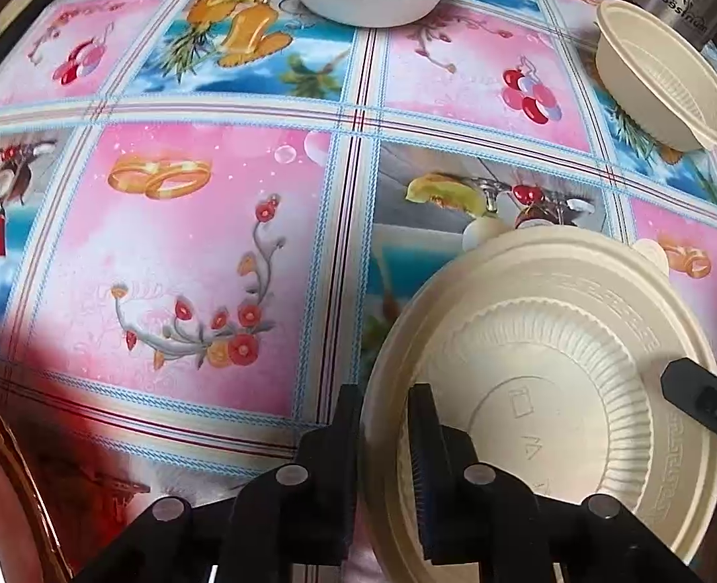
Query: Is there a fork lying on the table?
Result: No, there isn't.
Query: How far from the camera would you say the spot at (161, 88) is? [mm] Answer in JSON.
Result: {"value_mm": 183}
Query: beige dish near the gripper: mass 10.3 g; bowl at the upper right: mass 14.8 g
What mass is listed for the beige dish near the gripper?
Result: 10.3 g
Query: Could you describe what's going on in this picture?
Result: A black gripper is positioned at the rim of a round beige dish on a table covered with a colorful patterned cloth. The cloth has pink and blue squares printed with flowers, gold rings and fruit. Another beige bowl sits at the upper right, and part of a white container shows at the top.
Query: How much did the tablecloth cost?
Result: I can't tell the tablecloth's price from a photo.
